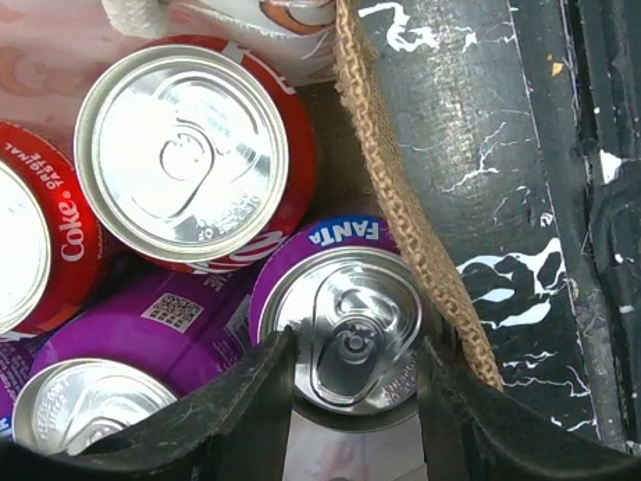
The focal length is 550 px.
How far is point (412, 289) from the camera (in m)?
0.144
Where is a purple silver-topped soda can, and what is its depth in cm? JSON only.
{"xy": [337, 282], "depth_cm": 14.4}
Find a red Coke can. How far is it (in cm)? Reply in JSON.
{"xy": [195, 149], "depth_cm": 13.6}
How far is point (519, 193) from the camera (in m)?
0.257
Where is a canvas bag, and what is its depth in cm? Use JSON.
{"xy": [18, 35], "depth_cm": 15.5}
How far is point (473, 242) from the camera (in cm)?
26.1
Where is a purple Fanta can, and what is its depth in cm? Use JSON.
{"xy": [177, 327], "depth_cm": 15.4}
